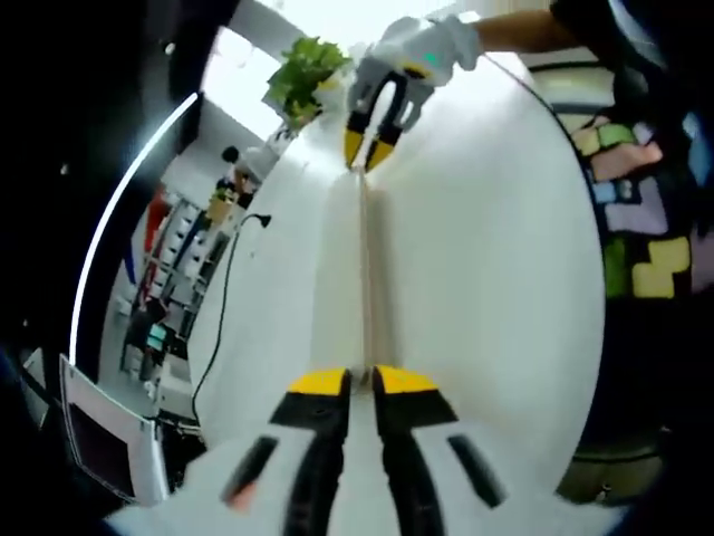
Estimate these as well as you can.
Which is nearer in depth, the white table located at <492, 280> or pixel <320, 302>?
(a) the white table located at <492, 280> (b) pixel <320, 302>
a

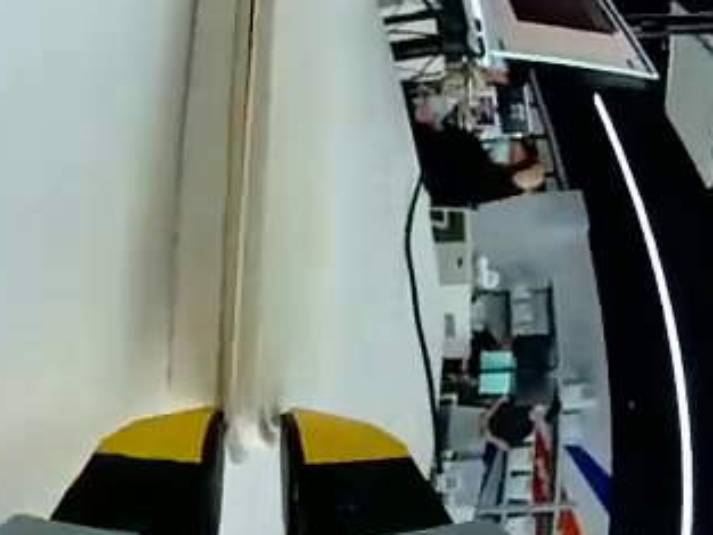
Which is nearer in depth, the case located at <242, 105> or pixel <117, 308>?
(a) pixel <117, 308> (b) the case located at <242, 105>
a

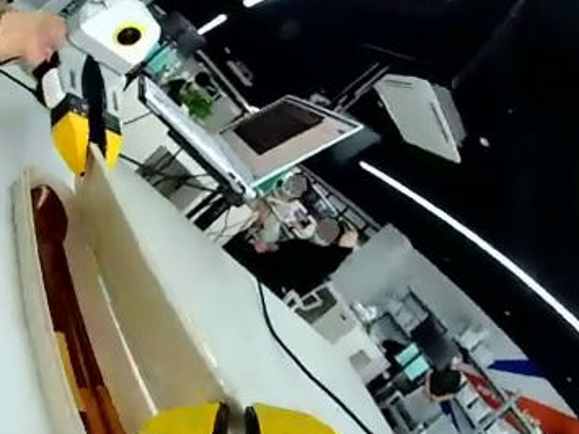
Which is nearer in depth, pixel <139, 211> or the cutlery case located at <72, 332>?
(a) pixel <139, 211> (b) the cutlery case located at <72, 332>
b

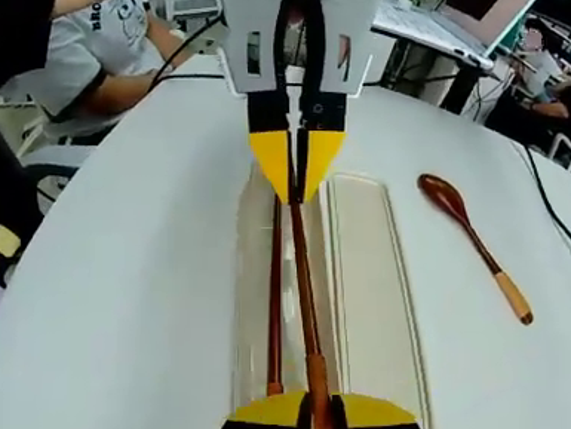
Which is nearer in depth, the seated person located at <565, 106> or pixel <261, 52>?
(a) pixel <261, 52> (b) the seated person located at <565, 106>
a

